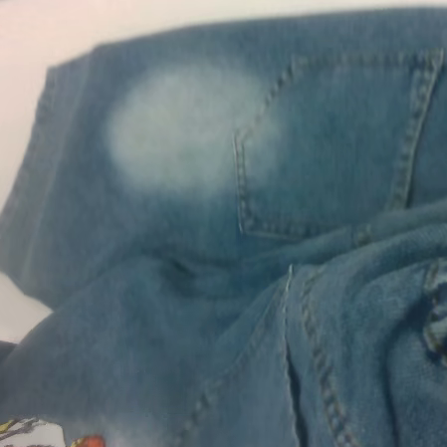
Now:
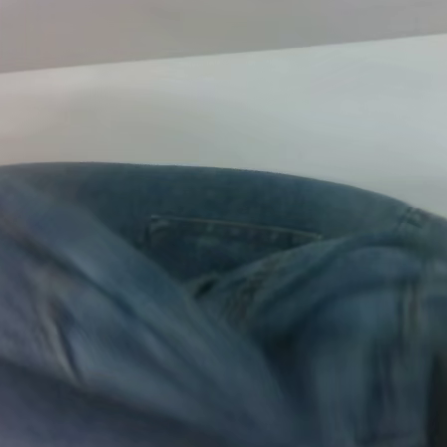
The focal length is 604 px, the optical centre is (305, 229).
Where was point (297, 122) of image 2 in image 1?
out of view
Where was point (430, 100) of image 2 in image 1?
out of view
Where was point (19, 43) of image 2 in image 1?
out of view
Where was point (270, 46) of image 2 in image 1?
out of view
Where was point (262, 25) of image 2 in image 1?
out of view
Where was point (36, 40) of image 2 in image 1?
out of view
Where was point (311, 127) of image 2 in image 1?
out of view
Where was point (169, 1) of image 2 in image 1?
out of view
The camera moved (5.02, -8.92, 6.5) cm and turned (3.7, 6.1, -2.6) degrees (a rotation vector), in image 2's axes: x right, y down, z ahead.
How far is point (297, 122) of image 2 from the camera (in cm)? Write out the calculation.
In image 1: out of view, so can't triangulate
Depth ≈ 37.7 cm
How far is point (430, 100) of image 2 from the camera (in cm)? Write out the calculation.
In image 1: out of view, so can't triangulate
Depth ≈ 34.1 cm
